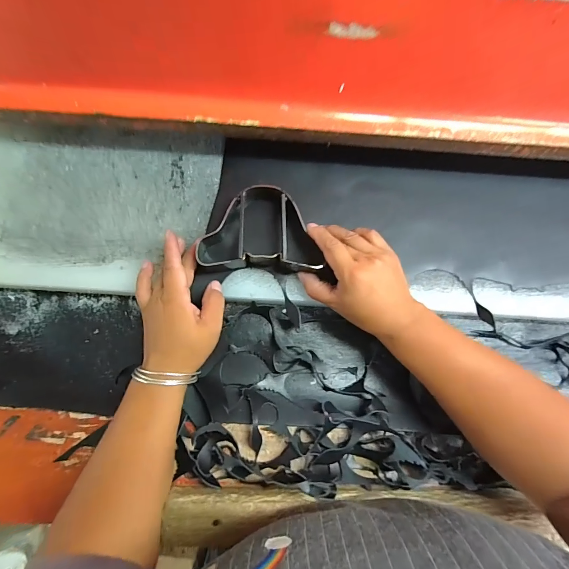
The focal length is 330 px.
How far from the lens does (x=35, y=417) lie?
355 millimetres

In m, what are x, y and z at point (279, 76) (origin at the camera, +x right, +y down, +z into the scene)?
(-0.005, -0.213, 0.334)

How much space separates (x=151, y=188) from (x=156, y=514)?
0.341m

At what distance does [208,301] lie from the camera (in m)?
0.349

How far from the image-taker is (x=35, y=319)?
0.391 meters

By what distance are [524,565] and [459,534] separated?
3.2cm

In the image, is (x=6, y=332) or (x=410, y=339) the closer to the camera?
(x=410, y=339)

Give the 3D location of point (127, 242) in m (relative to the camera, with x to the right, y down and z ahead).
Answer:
(-0.183, -0.049, 0.379)

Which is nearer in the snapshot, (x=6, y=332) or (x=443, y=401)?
(x=443, y=401)

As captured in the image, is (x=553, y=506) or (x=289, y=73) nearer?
(x=553, y=506)

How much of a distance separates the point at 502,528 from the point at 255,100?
40.7 centimetres

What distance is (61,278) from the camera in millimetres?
371

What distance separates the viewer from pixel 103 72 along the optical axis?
1.063ft

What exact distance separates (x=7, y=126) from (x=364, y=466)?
1.816 ft

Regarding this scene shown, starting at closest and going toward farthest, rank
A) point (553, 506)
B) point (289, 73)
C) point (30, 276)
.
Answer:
point (553, 506)
point (289, 73)
point (30, 276)

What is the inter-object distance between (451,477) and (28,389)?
464 mm

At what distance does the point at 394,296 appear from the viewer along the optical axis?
1.094 ft

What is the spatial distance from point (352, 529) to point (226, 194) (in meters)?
0.353

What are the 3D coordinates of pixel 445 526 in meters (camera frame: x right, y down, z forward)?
(0.102, 0.153, 0.205)

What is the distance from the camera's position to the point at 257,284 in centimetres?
38.0

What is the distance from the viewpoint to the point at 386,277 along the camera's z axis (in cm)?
33.2

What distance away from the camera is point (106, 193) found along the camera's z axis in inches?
15.15

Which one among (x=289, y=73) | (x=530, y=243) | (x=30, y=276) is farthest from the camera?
(x=530, y=243)
